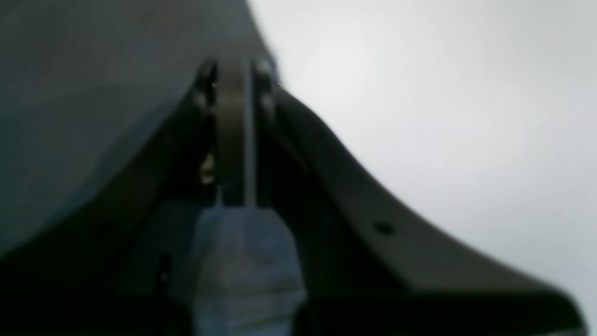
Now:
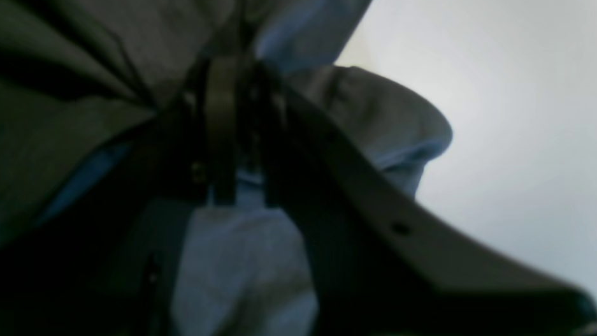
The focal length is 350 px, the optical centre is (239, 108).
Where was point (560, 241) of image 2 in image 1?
out of view
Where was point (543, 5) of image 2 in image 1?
out of view
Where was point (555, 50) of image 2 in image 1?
out of view
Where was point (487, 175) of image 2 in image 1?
out of view
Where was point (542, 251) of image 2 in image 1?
out of view
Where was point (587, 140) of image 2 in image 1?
out of view
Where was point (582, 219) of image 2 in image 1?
out of view
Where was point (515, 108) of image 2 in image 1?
out of view
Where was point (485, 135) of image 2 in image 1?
out of view
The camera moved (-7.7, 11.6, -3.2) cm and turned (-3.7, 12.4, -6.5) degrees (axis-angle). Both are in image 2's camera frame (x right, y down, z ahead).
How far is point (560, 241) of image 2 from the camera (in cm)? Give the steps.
In image 1: out of view, so can't triangulate
Estimated depth ≈ 23.7 cm
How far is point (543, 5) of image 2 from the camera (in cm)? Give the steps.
In image 1: out of view, so can't triangulate
Estimated depth ≈ 24.8 cm
